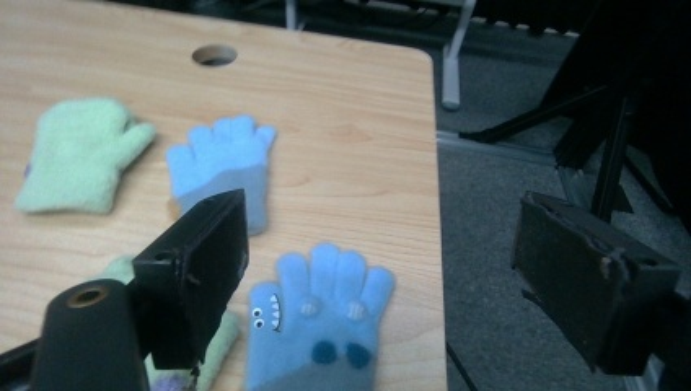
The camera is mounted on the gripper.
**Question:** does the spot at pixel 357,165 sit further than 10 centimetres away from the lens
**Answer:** Yep.

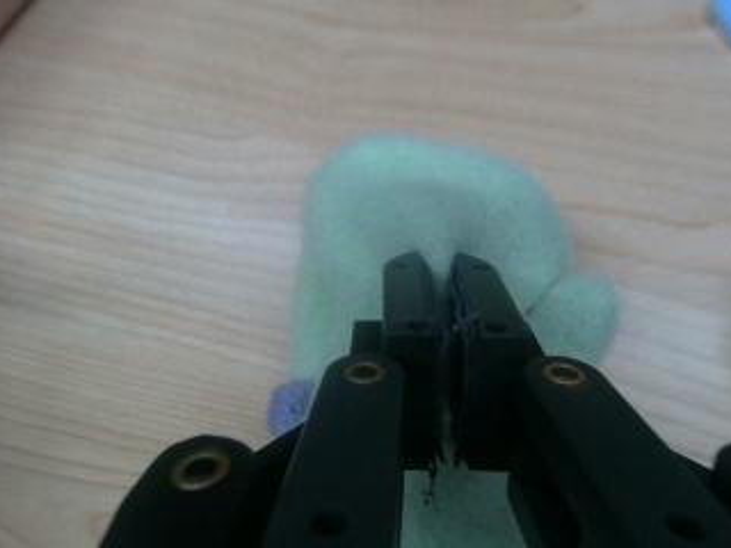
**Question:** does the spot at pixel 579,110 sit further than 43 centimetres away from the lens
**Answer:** Nope.

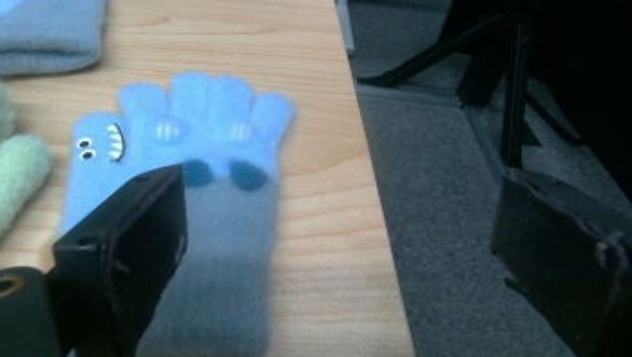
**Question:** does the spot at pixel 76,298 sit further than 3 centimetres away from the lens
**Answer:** Yep.

